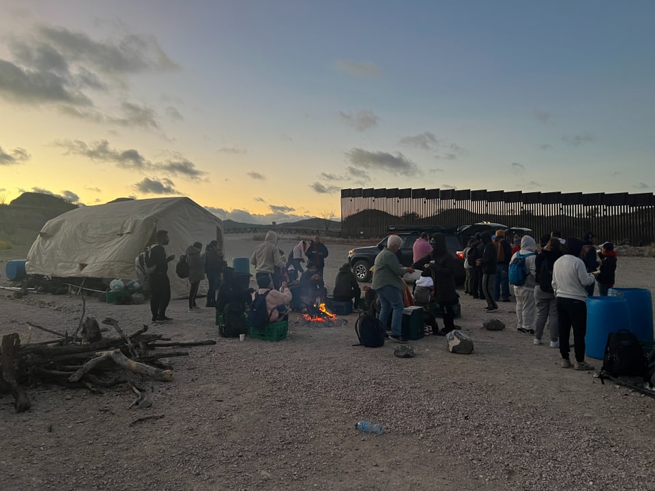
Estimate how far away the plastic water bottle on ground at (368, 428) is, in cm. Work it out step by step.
Edge pixels: (354, 424), (382, 430)
True size ≈ 26.5 cm
Size in the image = √((382 − 354)² + (430 − 424)²) = 29 px
Focal length ≈ 450 px
Distance from the camera = focal length × true size / size in the image = 450 × 26.5 / 29 = 411.2 cm
